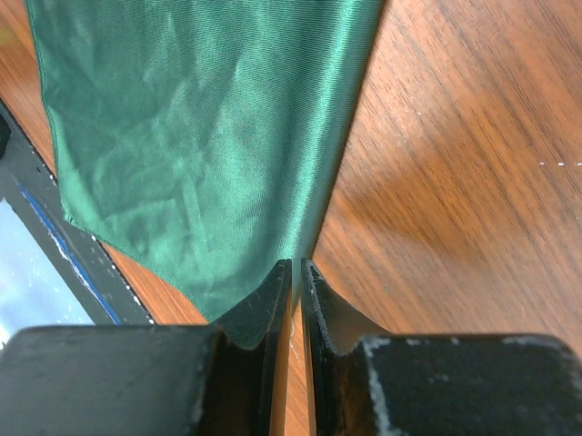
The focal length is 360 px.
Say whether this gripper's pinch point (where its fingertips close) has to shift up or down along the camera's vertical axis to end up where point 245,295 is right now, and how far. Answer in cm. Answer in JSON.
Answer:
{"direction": "down", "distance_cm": 2.9}

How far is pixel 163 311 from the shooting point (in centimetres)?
31.1

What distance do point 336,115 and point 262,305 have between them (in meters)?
0.093

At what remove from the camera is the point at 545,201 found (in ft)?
0.417

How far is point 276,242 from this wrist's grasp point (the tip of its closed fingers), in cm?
5.1

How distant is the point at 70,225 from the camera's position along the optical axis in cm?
33.3

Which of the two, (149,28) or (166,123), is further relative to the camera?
(166,123)

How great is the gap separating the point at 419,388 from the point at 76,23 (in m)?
0.270

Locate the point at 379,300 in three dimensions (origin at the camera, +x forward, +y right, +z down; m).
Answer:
(0.184, 0.042, 0.039)

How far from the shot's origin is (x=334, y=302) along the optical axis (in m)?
0.096

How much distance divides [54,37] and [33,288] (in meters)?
0.354

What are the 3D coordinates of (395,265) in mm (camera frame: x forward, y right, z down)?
(171, 46, 20)

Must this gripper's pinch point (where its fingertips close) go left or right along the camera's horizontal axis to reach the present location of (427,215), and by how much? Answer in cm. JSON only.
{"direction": "right", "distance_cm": 5.7}

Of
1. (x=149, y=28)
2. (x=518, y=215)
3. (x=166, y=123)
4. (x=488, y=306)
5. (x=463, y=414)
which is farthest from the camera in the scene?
(x=166, y=123)

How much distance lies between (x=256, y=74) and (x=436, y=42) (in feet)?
0.258

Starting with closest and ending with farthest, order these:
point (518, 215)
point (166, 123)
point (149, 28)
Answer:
point (518, 215) < point (149, 28) < point (166, 123)

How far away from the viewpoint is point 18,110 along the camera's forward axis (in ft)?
0.981

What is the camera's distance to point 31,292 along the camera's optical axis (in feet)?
1.528

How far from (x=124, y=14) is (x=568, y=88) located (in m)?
0.208

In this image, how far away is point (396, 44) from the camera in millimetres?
131

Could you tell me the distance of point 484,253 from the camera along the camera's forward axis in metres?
0.146

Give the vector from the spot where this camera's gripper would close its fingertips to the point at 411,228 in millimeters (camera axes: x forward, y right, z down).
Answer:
(9, 51, -16)

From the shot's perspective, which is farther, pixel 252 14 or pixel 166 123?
pixel 166 123

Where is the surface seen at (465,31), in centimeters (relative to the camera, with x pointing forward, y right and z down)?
(11.9, 5.6, -6.5)

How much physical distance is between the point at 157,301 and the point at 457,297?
0.809 feet

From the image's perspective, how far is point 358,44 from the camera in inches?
5.36

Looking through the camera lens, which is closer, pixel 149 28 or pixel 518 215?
pixel 518 215
